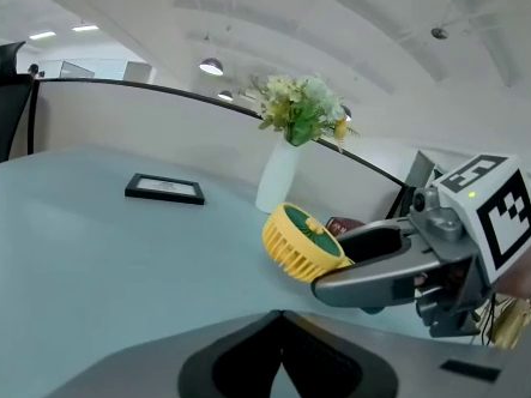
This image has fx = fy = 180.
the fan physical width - 6.7 cm
